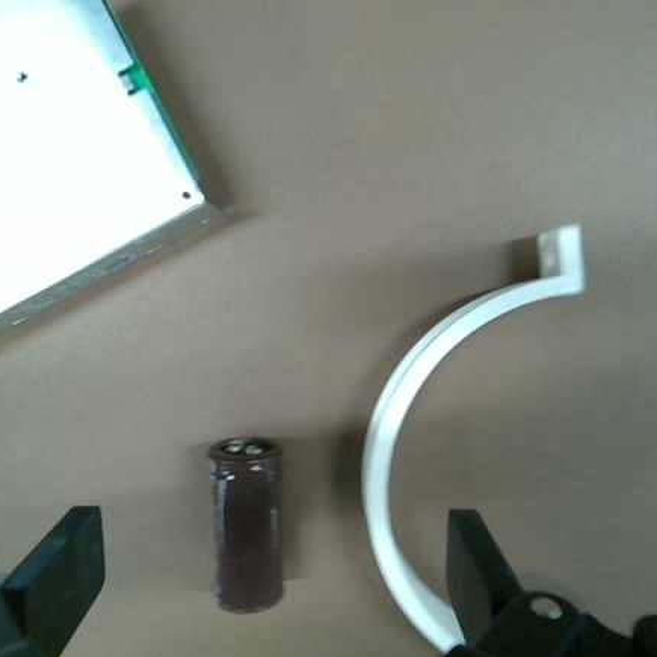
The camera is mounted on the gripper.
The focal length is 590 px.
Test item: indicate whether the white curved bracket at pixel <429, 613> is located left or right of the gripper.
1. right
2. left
1
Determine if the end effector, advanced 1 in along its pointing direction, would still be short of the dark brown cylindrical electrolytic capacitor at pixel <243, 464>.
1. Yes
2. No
1
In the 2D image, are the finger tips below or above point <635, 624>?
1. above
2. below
1
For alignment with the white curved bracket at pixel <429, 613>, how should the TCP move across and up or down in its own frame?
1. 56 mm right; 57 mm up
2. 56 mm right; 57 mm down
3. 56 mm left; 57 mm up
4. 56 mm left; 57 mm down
2
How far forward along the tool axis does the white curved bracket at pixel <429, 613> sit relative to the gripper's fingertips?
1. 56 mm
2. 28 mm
1
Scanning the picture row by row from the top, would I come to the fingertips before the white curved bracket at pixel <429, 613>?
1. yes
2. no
1
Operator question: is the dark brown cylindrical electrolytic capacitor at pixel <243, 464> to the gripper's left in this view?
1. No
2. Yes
2
